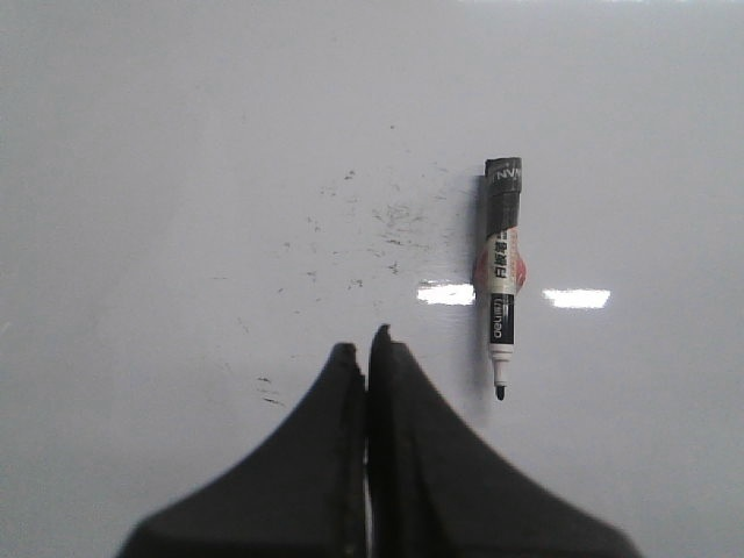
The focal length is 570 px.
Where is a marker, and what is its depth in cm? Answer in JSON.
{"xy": [502, 171], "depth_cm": 32.9}
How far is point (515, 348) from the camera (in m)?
0.348
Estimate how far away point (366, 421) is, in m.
0.110
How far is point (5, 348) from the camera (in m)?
0.342
